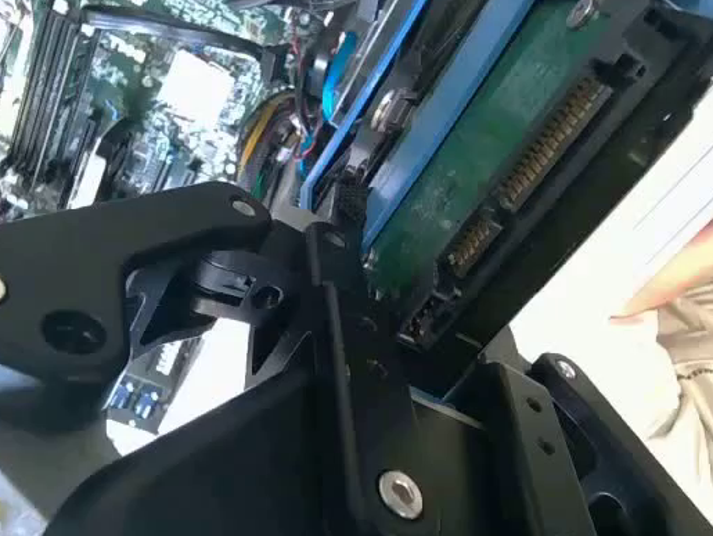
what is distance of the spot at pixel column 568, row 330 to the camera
Estimated at 57.0 centimeters.

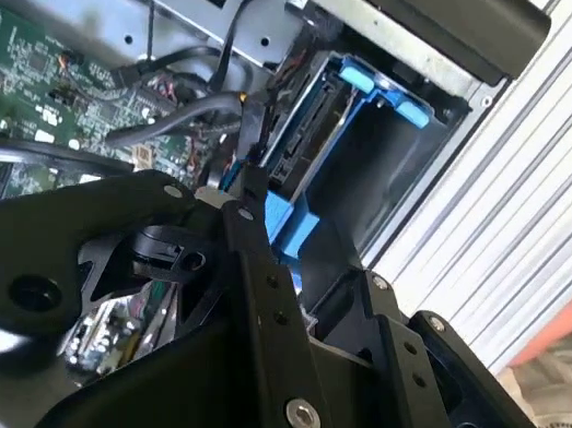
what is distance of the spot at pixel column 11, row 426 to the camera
Estimated at 5.4 centimeters.

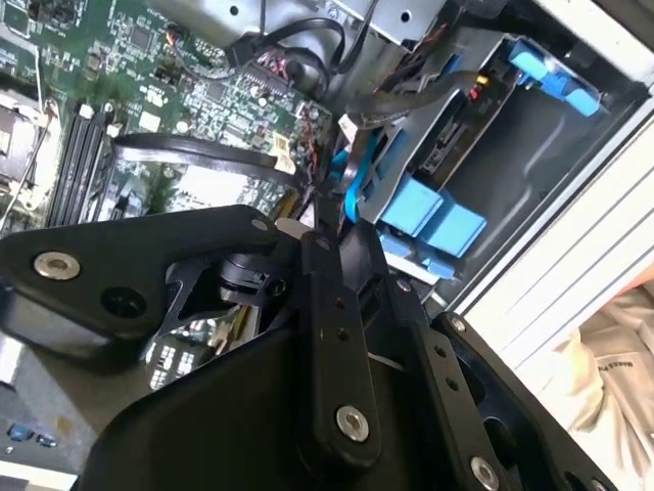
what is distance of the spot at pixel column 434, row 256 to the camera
Estimated at 22.3 centimeters.

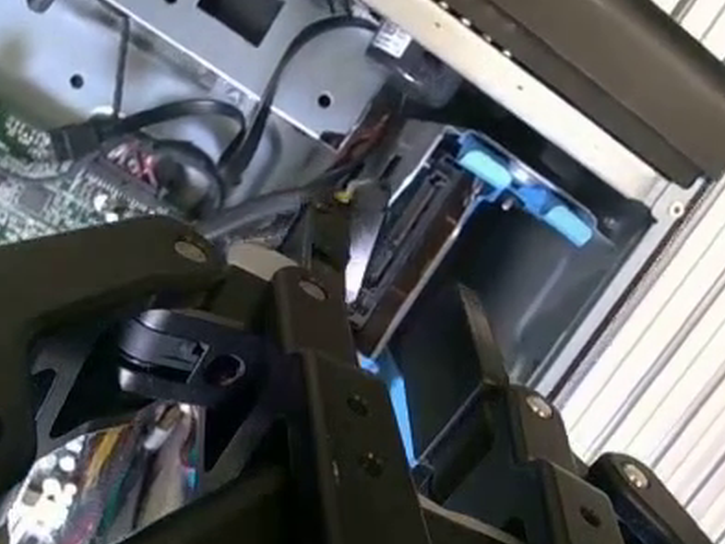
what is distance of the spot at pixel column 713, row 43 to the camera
Estimated at 38.1 centimeters.

